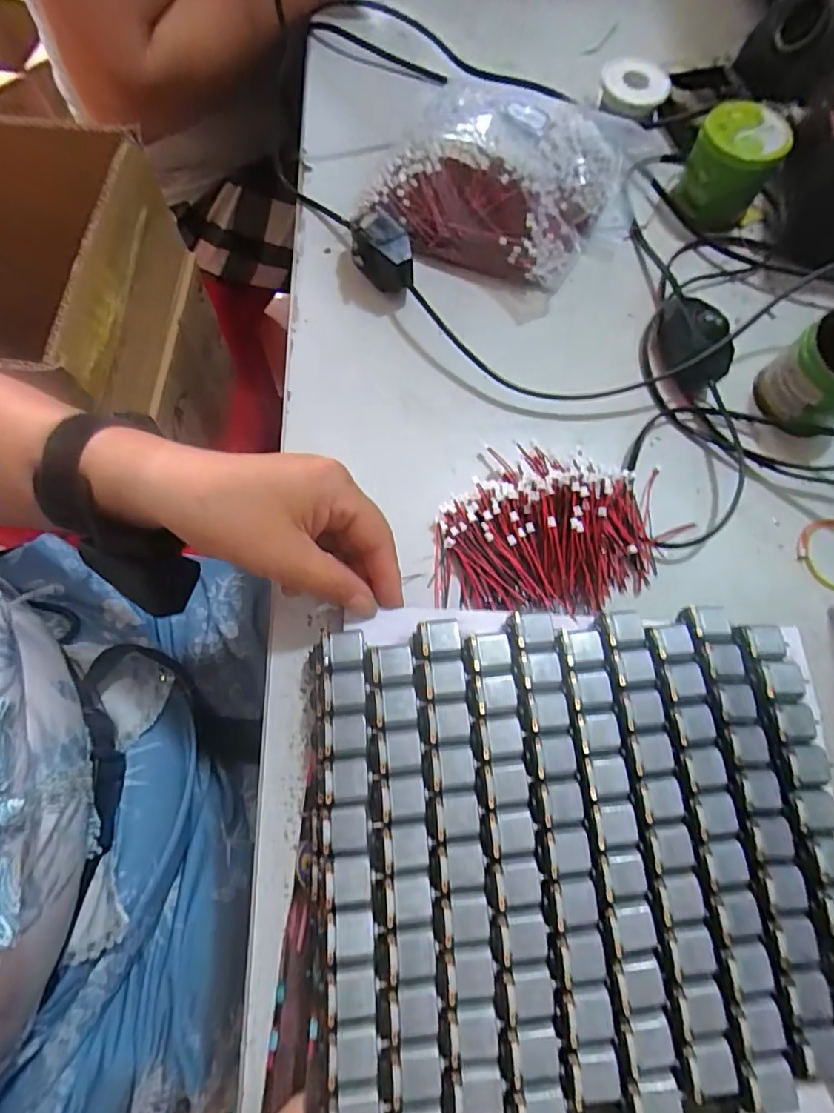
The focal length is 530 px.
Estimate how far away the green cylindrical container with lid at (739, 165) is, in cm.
38.7
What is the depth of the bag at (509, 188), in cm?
37.5
